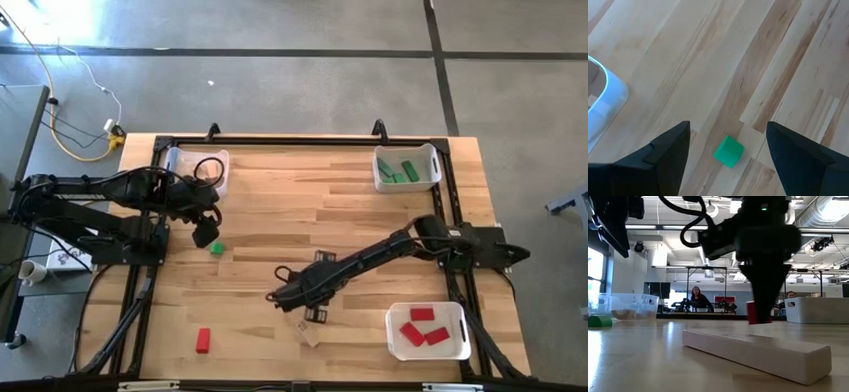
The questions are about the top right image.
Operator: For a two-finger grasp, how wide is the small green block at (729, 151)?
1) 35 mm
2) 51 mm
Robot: 1
